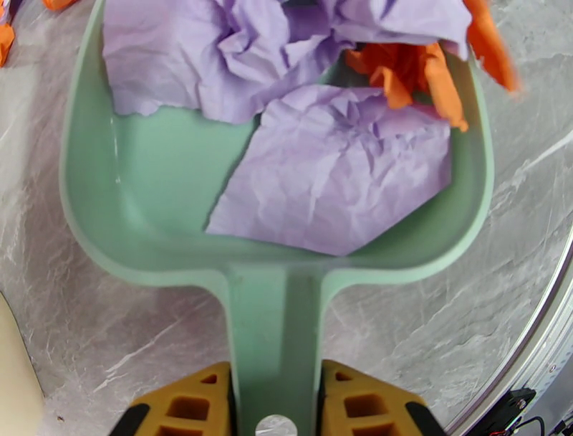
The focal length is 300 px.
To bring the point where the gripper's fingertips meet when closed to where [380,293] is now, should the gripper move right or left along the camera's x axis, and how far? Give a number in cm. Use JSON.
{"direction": "right", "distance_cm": 4.6}

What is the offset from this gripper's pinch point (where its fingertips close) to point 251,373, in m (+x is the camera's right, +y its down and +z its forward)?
(-0.010, -0.009, -0.019)

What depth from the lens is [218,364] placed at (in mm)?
84

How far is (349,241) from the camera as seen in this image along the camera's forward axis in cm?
9.8

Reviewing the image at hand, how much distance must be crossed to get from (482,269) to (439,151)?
86mm

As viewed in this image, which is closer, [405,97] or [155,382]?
[405,97]

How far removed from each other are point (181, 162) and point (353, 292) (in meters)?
0.093

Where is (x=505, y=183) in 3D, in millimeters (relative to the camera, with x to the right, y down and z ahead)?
(114, -21, 117)

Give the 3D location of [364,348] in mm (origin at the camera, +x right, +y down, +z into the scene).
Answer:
(45, 66, 146)

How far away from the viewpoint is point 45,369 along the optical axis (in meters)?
0.162

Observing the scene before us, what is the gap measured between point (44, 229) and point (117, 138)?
77mm

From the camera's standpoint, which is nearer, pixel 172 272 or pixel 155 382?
pixel 172 272

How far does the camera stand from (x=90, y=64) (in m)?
0.078

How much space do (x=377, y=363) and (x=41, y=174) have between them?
0.685 feet

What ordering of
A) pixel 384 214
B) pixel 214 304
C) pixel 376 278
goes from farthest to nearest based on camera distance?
pixel 214 304 → pixel 384 214 → pixel 376 278

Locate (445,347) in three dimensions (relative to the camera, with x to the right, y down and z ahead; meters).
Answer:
(0.102, 0.075, 0.150)

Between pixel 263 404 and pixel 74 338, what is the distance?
5.91 inches

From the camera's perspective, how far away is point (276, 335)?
0.074 metres

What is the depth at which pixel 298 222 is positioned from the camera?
101 mm

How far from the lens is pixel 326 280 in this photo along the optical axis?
7.2cm

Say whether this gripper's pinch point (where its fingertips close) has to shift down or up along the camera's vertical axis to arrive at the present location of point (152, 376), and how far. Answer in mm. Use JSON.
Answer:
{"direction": "down", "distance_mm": 45}

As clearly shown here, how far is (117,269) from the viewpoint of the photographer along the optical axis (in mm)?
74

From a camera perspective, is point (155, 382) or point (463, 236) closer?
point (463, 236)

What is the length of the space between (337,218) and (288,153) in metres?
0.027

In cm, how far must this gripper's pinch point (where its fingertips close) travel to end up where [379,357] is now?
8.4

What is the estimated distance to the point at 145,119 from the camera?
101mm

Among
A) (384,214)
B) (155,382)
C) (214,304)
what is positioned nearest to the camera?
(384,214)
